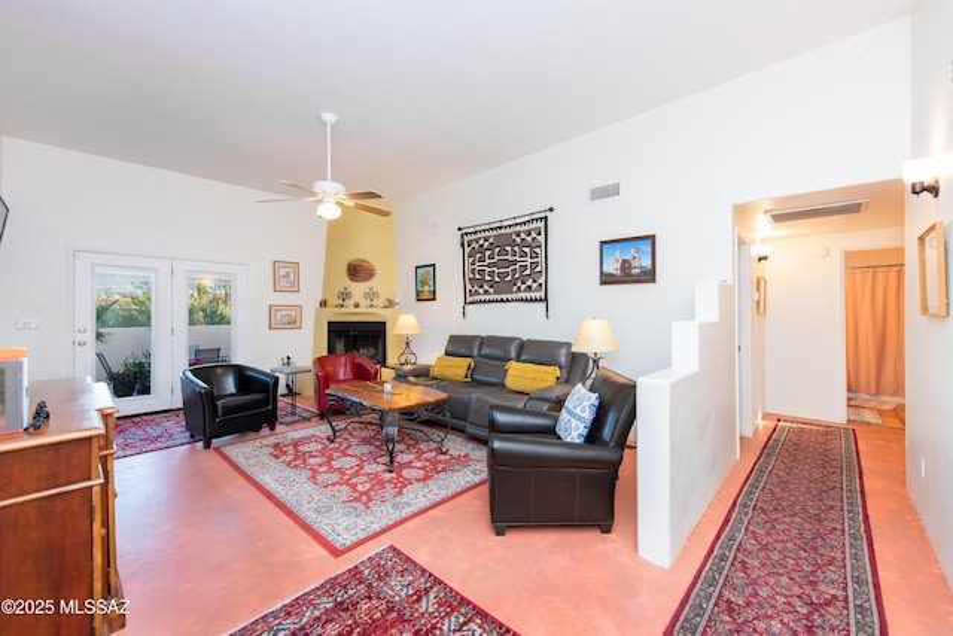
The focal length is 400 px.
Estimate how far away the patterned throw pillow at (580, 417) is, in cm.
250.0
